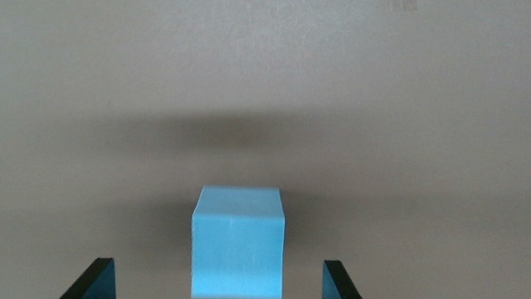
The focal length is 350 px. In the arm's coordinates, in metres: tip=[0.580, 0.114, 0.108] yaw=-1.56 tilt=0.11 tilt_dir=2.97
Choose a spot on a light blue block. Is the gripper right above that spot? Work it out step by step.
Light blue block: at (238, 243)
Going straight down, the gripper lands at: (228, 208)
Offset right in the image ≈ 0.006 m
Offset up in the image ≈ -0.021 m
Image right, in the arm's axes = (cos(yaw), sin(yaw)) = (cos(-1.56), sin(-1.56)) = (0.011, -1.000)
Image up, in the arm's axes = (-sin(yaw), cos(yaw)) = (1.000, 0.011)
Move = offset right * image right + offset up * image up = 0.006 * (0.011, -1.000) + (-0.021) * (1.000, 0.011) = (-0.021, -0.006) m
Goal = tip + move = (0.580, 0.114) + (-0.021, -0.006) = (0.559, 0.108) m
Length of the move = sqrt((-0.021)^2 + (-0.006)^2) = 0.022 m
Lined up (within 0.02 m)? 0.022 >= 0.02, so no
